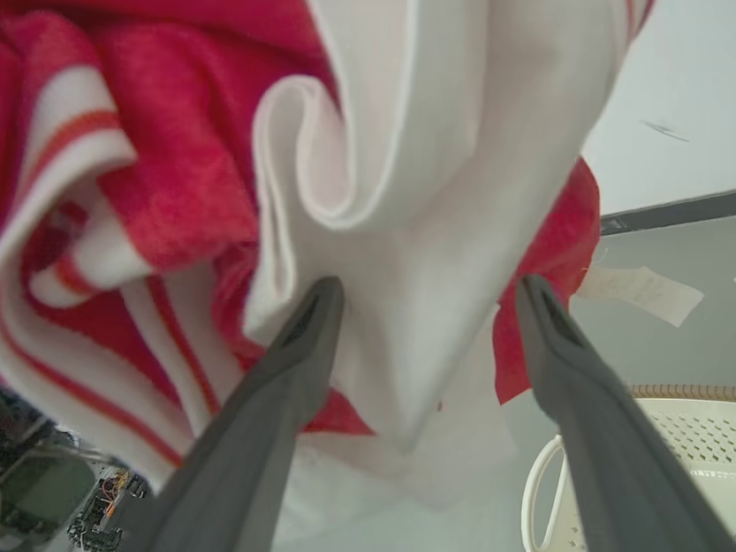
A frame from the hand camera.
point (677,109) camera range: 18 inches
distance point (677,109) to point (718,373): 13 inches
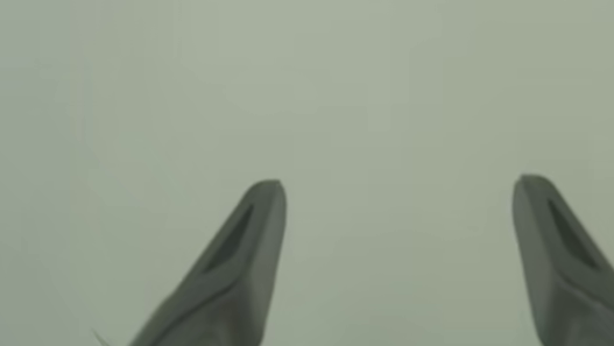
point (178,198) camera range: 20 inches
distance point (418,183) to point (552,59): 5 inches
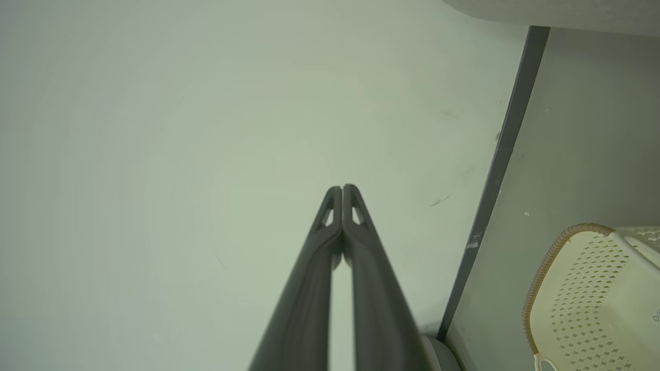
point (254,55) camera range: 17 inches
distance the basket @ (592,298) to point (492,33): 20 inches
